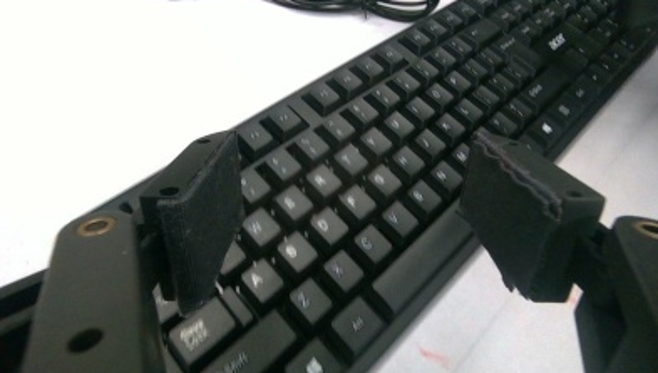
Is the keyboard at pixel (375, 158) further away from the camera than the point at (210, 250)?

yes

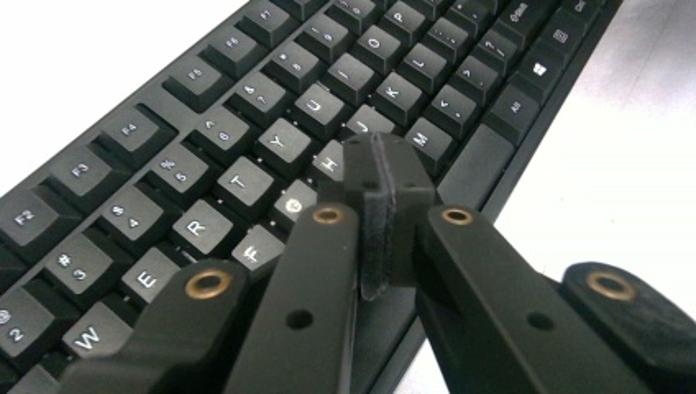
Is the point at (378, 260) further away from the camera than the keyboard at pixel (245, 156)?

no

